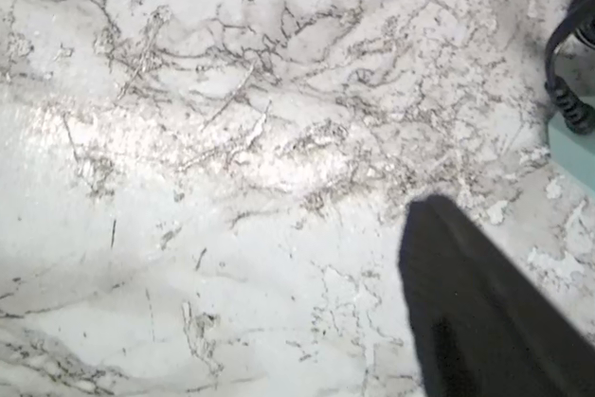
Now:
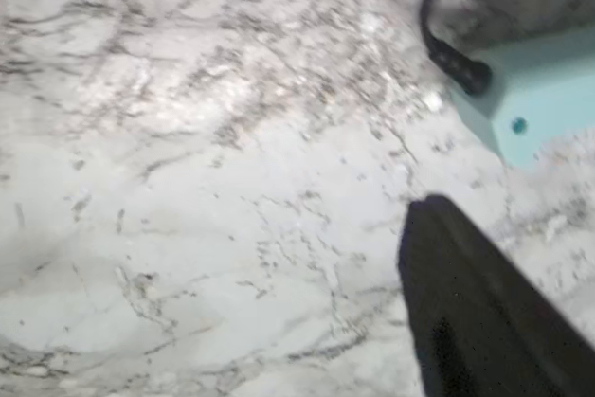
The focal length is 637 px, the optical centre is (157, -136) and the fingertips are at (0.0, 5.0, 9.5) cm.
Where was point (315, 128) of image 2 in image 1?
[390, 213]
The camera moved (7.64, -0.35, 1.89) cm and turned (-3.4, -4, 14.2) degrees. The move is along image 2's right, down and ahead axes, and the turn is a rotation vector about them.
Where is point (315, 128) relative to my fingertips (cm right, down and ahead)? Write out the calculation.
Match in image 1: (390, 213)
Lens distortion: small
Without the rotation = (390, 213) rotated by (3.4, 4, -14.2) degrees = (509, 103)
Shift in x = 509 - 315 = 194 px
Pixels from centre = 509 - 157 = 352 px
Depth = (focal length × move right - pixels from centre × move ahead) / shift = (637 × 7.64 - 352 × 1.89) / 194 = (4866.68 - 665.28) / 194 = 4201.4 / 194 = 21.7 cm
Right of the camera ≈ 5.3 cm
Down from the camera ≈ 8.4 cm
Offset = (right, down, depth) - fingertips = (5.3, 8.4, 21.7) - (0.0, 5.0, 9.5) = (5.3, 3.4, 12.2) cm
Between the fingers? no
